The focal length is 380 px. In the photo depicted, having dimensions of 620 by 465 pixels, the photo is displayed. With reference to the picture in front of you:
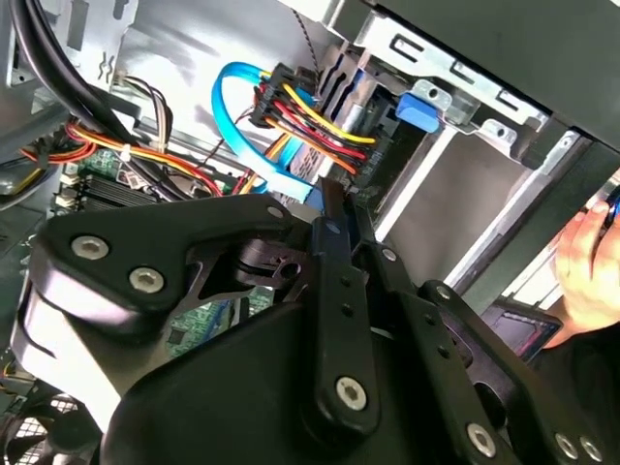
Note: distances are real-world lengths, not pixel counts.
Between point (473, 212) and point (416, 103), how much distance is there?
9.6 centimetres

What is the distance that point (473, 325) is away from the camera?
108 millimetres

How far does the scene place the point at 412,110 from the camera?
14.8cm

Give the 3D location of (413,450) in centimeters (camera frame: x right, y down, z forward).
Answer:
(1.8, 3.9, 6.6)

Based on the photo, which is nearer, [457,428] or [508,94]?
[457,428]

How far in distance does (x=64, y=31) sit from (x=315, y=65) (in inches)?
6.35

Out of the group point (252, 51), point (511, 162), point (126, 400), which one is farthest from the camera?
point (252, 51)

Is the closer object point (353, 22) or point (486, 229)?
point (353, 22)

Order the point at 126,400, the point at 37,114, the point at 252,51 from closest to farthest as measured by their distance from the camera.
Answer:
the point at 126,400
the point at 37,114
the point at 252,51

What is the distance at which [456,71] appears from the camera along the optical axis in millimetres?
135

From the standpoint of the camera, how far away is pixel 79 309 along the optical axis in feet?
0.22

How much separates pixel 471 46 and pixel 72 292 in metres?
0.14

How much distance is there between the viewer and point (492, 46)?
128 millimetres

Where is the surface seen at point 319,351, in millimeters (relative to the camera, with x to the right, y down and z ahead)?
(2, 22, 69)

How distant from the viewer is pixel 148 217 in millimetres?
84

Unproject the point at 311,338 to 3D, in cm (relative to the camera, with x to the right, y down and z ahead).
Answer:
(0.1, 2.1, 7.5)

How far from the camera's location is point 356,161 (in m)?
0.16

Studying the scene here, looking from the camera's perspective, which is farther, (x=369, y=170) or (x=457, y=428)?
(x=369, y=170)

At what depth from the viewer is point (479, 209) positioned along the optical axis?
0.702 feet

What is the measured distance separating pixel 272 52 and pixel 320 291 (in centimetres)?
24.6

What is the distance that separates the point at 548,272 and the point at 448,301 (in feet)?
1.25

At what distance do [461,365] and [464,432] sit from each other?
19 millimetres

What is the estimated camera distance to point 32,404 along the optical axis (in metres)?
0.33
